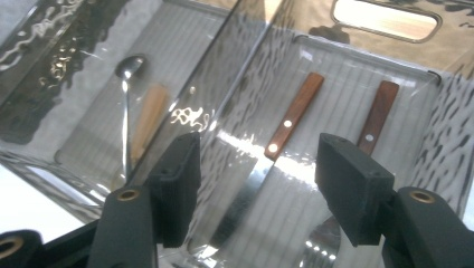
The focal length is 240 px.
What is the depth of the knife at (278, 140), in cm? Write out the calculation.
Actual size ≈ 18.9 cm
Endpoints: (215, 247), (318, 75)
Apparent size = √((318 − 215)² + (247 − 75)²) = 200 px
Distance from the camera = focal length × actual size ÷ apparent size = 240 × 18.9 ÷ 200 = 22.7 cm
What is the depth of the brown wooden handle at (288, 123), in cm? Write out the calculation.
Actual size ≈ 9.6 cm
Endpoints: (268, 158), (318, 74)
Apparent size = √((318 − 268)² + (158 − 74)²) = 98 px
Distance from the camera = focal length × actual size ÷ apparent size = 240 × 9.6 ÷ 98 = 23.5 cm
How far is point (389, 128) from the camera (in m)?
0.23
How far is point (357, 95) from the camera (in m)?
0.24
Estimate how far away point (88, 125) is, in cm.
28.0
